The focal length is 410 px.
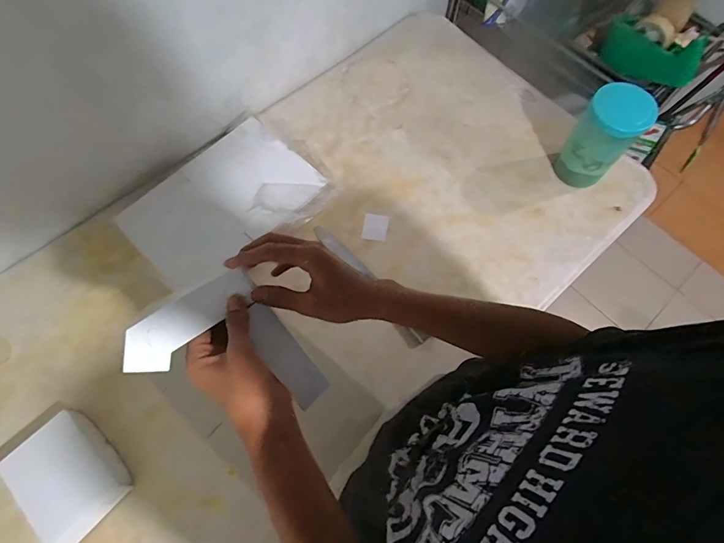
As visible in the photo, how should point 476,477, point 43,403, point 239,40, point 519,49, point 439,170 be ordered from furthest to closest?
point 519,49, point 439,170, point 239,40, point 43,403, point 476,477

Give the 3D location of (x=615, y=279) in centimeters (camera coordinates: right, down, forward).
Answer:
(90.4, 3.0, 147.5)

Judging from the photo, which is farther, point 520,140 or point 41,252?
point 520,140

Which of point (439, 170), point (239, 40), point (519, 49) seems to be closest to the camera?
point (239, 40)

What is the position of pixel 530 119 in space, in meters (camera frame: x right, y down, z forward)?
(0.390, -0.350, 0.955)

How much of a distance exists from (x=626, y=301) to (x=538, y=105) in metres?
0.853

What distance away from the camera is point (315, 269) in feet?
1.392

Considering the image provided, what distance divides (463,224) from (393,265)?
0.588 feet

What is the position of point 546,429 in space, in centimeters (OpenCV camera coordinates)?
(12.6, 10.8, 28.1)

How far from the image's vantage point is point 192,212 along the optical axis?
80.1 centimetres

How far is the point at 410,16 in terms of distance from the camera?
3.269 feet

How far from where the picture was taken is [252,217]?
813mm

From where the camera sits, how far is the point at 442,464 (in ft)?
1.219

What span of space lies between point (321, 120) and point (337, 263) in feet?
2.028

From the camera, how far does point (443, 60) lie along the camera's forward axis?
0.997 meters

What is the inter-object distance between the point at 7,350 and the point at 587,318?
1570mm

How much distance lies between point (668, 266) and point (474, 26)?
1098mm

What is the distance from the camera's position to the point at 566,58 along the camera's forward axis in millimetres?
1032

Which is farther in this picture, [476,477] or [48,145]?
[48,145]

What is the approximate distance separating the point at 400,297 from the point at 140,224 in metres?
0.573

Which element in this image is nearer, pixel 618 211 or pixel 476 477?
pixel 476 477

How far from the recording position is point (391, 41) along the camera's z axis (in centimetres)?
102.1

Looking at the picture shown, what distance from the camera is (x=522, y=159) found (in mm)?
911
